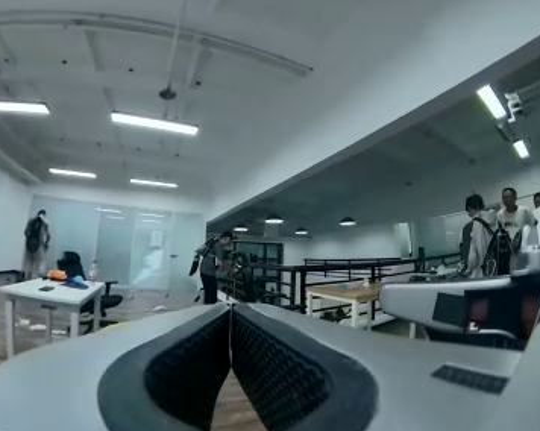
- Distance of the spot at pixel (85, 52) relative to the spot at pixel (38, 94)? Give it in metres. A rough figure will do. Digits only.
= 1.7
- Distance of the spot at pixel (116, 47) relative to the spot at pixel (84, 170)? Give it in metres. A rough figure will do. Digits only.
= 4.0
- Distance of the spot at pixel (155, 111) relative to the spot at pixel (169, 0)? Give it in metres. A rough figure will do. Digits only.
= 2.4
